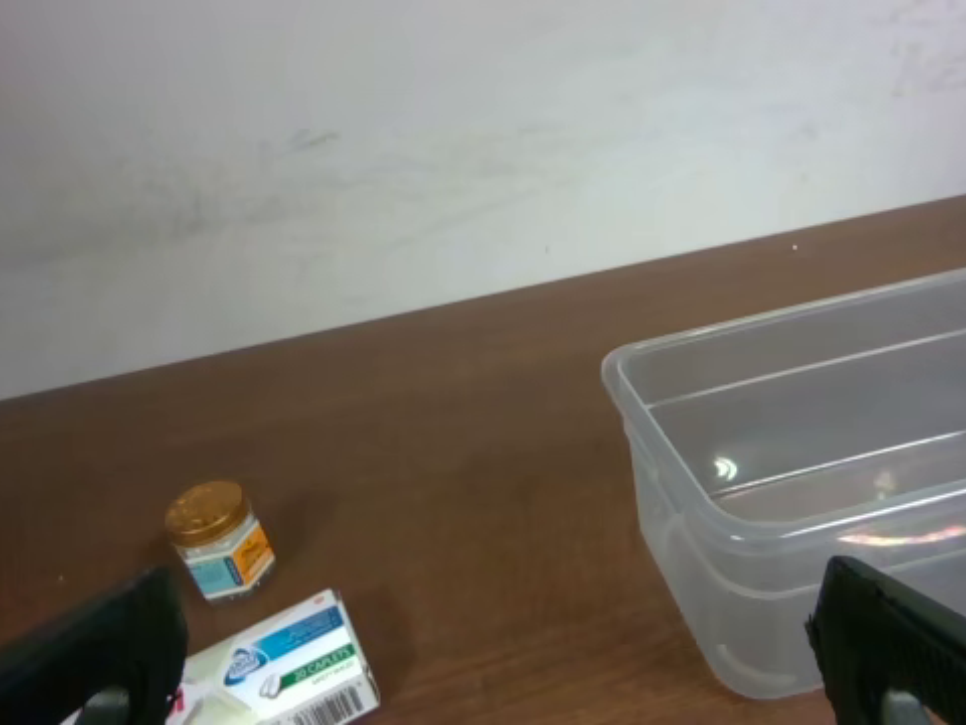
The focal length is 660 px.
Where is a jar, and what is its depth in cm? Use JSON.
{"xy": [210, 522], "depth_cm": 31.4}
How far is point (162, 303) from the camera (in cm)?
57.2
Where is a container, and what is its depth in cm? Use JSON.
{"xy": [898, 425], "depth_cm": 34.8}
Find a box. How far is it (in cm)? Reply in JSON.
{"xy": [294, 675], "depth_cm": 25.4}
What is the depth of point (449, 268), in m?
0.609
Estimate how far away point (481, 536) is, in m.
0.349
